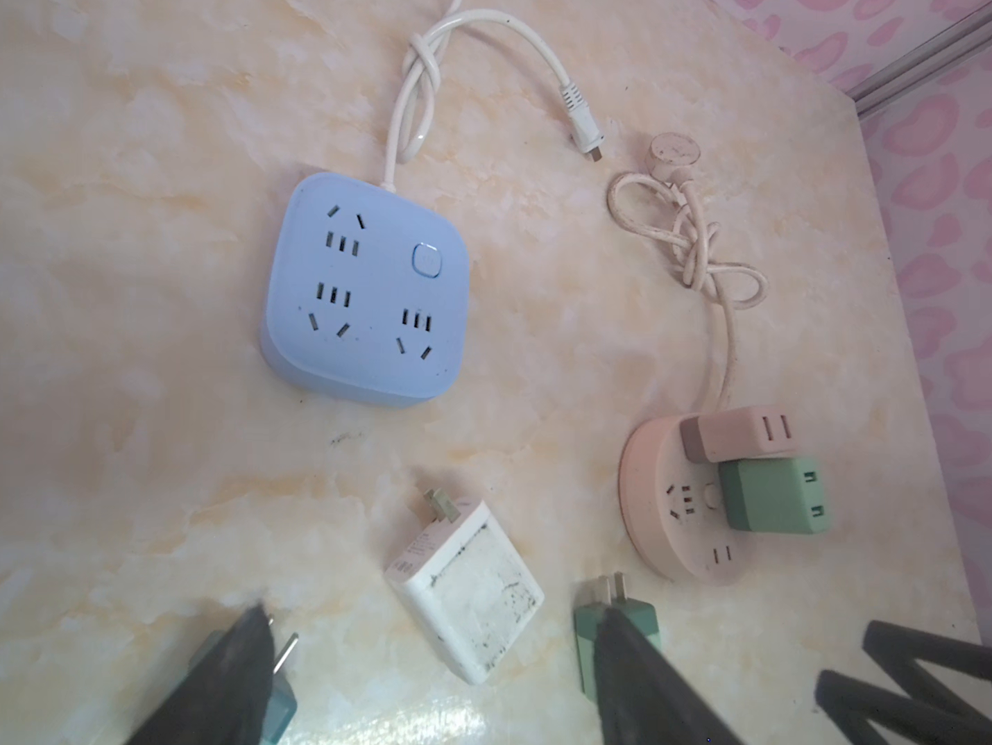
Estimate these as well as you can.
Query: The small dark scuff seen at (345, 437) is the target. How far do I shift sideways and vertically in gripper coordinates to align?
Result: left: 0.043 meters, then down: 0.045 meters
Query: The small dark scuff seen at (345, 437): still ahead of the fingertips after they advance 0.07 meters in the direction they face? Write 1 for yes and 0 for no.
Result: 1
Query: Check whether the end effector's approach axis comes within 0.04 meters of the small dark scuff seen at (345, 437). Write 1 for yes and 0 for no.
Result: 0
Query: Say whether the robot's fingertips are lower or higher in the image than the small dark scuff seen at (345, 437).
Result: lower
